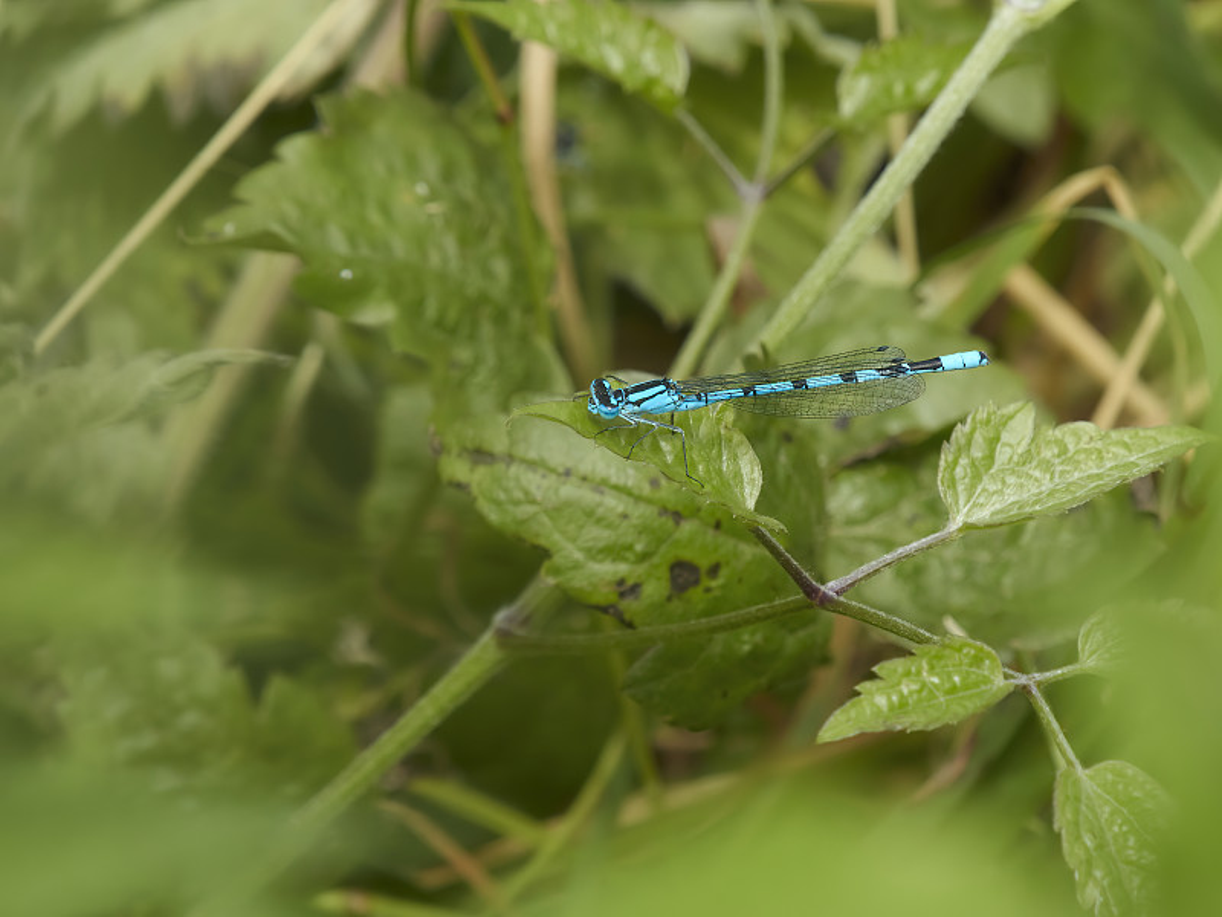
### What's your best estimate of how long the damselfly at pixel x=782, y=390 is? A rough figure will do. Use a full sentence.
The span of the damselfly at pixel x=782, y=390 along its longest direction is 4 cm.

